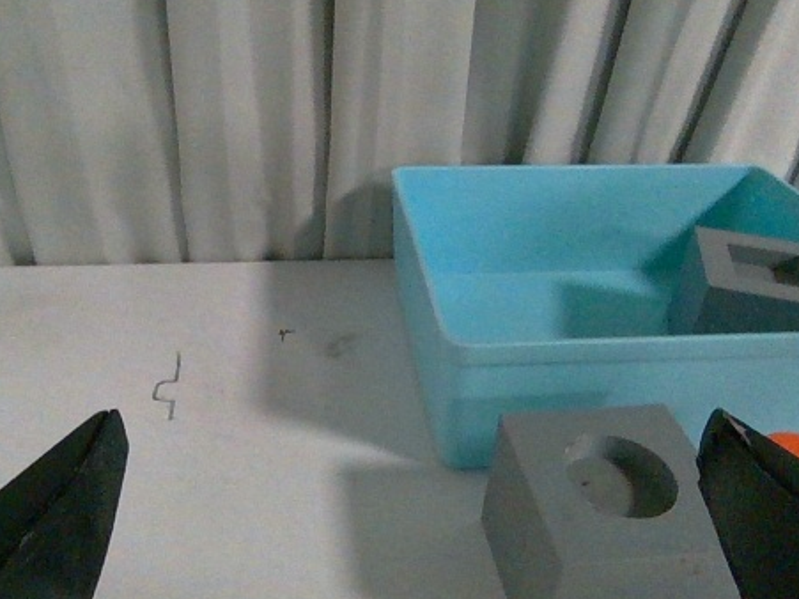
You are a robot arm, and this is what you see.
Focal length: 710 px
[INFO] the round-recess cube at (610, 552) vertical offset from gripper line, tool frame (centimetres): 17.3 down
[INFO] the round-recess cube at (610, 552) left or right of hand: right
[INFO] end effector approach offset of the round-recess cube at (610, 552) (centimetres): 11.2
